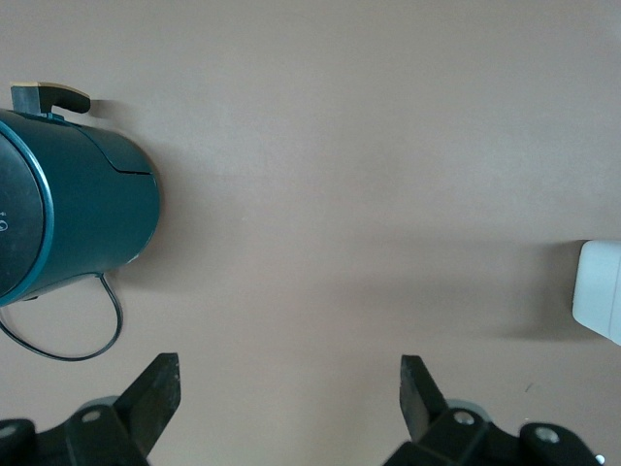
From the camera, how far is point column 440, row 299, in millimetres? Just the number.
631
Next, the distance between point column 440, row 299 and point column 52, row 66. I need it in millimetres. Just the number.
735
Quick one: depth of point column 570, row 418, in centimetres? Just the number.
65.4
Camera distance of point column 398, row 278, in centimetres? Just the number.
62.8
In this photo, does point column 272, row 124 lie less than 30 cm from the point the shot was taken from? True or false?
False.
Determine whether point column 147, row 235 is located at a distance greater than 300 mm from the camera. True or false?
True.
